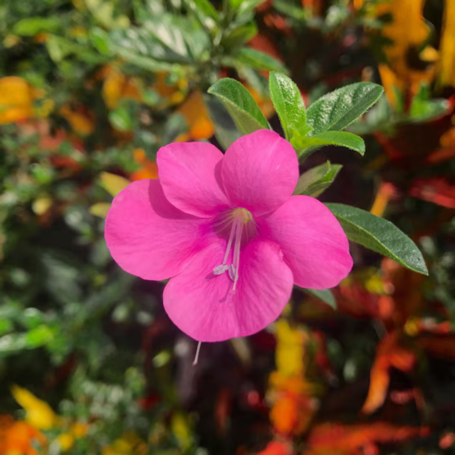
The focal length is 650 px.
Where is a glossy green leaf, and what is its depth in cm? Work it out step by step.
Location: (379, 236)
Edges: (326, 204), (427, 270)
Size in the image = sqrt((427 - 326)**2 + (270 - 204)**2) = 121 px
Real size ~ 2.1 cm
Depth = focal length * real size / size in the image = 650 * 2.1 / 121 = 11.3 cm
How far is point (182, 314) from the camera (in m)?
0.112
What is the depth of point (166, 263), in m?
0.115
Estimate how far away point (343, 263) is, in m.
0.104
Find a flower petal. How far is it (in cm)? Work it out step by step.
Location: (217, 296)
Edges: (167, 313), (291, 272)
Size in the image = sqrt((291 - 167)**2 + (313 - 272)**2) = 131 px
Real size ~ 2.2 cm
Depth = focal length * real size / size in the image = 650 * 2.2 / 131 = 10.9 cm
